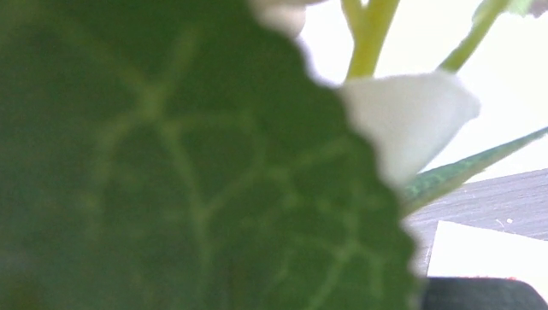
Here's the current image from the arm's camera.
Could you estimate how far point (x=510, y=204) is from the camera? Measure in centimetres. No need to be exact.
about 72 cm
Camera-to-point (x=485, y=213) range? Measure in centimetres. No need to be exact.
about 72 cm
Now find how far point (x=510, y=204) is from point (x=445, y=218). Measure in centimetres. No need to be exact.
about 12 cm
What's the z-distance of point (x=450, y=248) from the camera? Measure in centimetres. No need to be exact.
about 68 cm
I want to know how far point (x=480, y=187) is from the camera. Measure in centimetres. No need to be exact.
about 76 cm
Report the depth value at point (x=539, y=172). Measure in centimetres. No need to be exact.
about 76 cm
